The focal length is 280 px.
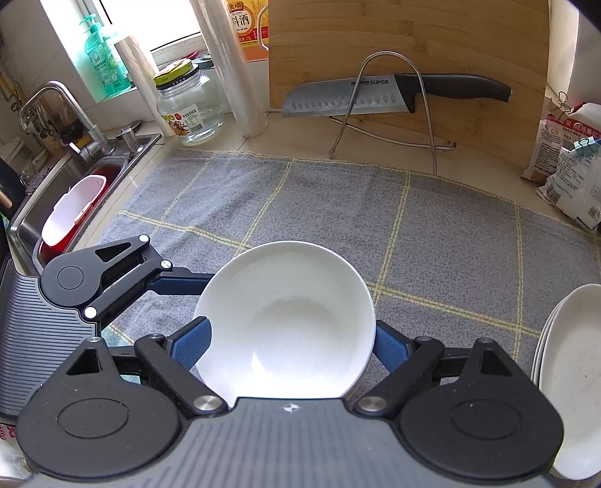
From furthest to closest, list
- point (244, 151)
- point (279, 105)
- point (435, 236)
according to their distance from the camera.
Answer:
1. point (244, 151)
2. point (279, 105)
3. point (435, 236)

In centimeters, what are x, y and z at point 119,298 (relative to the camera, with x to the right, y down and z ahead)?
(-9.8, 2.4, 13.8)

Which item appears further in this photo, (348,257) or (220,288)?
(348,257)

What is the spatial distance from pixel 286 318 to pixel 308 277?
2.9cm

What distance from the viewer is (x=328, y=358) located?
0.147m

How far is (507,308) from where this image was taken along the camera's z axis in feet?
0.666

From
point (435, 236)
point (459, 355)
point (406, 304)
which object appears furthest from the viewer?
point (435, 236)

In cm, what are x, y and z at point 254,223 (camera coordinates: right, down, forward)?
(-4.2, -3.9, 32.3)

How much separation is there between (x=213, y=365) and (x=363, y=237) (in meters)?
0.195

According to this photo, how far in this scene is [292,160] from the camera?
0.366 meters

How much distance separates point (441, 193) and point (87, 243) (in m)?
0.550

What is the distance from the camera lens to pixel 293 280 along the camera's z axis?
0.555 ft

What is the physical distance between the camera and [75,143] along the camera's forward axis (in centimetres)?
70.6

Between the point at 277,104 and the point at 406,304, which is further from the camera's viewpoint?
the point at 277,104

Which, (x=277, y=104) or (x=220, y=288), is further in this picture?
(x=277, y=104)

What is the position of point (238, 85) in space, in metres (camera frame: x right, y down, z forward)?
(-0.077, -0.255, 0.353)

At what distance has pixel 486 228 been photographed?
0.251m

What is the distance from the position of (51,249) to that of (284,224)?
0.514 m

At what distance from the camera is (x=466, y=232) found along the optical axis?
10.04 inches

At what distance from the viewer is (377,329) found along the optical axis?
4.95 inches

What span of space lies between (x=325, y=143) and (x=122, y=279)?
327 millimetres

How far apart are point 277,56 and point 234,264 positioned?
12.34 inches

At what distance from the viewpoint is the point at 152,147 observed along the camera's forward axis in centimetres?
51.2
